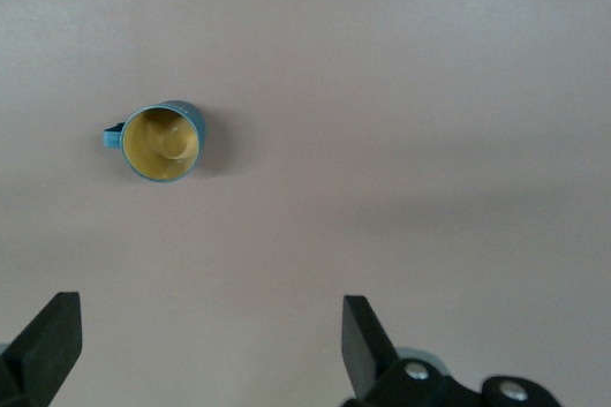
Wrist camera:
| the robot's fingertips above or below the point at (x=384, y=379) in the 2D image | above |
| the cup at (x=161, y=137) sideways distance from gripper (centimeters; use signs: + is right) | -9 |
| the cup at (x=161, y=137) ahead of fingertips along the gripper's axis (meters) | 0.39 |
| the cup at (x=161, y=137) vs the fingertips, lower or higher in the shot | higher |
